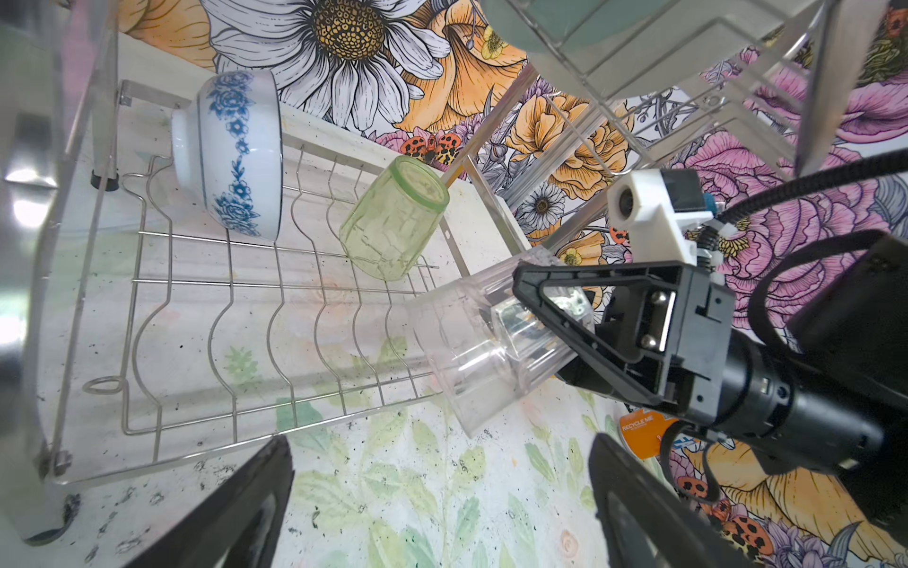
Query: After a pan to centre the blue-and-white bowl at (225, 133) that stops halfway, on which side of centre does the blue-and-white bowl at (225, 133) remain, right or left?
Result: left
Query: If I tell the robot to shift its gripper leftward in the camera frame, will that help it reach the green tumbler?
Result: yes
